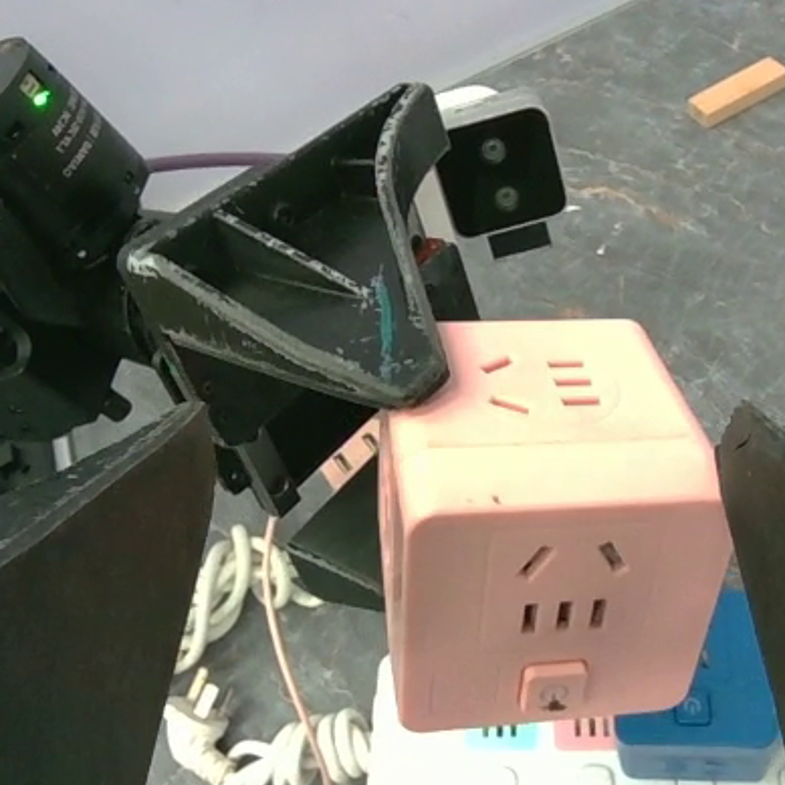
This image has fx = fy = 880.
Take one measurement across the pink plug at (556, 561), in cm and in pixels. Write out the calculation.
Real size ≈ 7.9 cm
Endpoints: (536, 322), (570, 718)
Size in the image = √((570 − 536)² + (718 − 322)²) = 397 px
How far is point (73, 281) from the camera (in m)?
0.276
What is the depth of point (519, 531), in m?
0.146
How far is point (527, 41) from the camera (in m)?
0.831
